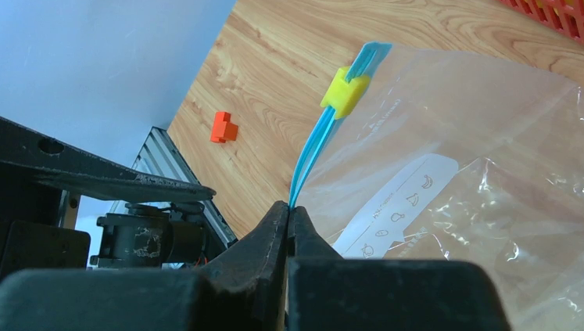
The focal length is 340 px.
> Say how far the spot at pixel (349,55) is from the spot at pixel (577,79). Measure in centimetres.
Best guess: 23.5 cm.
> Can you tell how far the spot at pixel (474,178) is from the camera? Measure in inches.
Estimated at 11.6 in.
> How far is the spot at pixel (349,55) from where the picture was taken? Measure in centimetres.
I'd estimate 42.2 cm.
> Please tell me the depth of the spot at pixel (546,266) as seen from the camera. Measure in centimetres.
The spot at pixel (546,266) sits about 25.3 cm away.
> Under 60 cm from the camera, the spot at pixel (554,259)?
yes
